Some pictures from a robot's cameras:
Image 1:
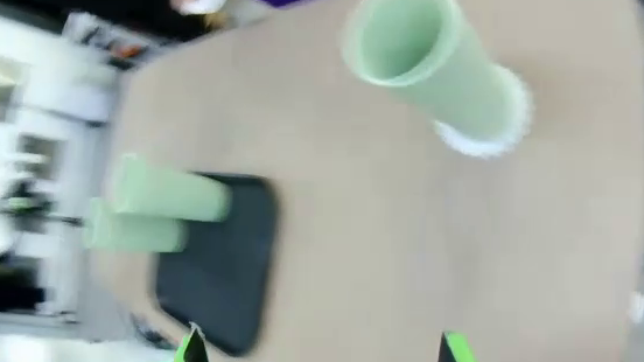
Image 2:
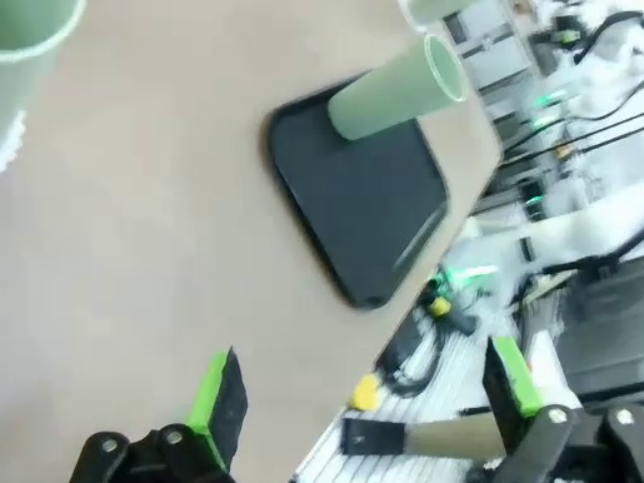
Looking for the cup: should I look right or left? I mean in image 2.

right

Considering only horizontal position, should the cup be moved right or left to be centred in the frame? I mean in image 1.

right

